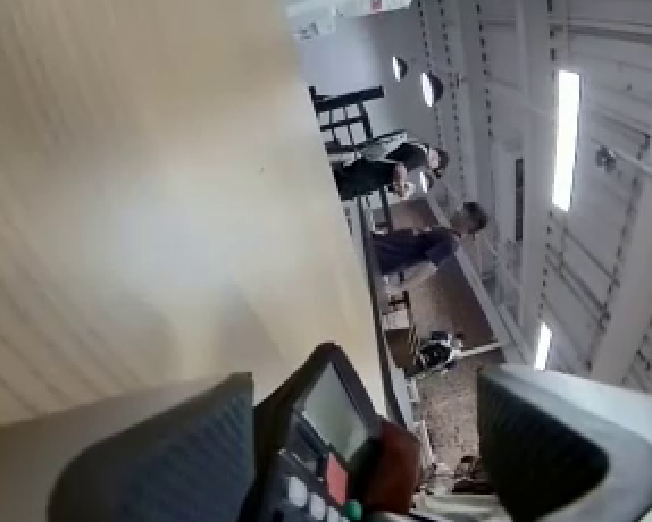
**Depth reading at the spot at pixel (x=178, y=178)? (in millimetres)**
135 mm

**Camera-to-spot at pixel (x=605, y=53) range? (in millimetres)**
1913 mm

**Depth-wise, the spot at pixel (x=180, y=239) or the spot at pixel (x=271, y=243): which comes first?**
the spot at pixel (x=180, y=239)

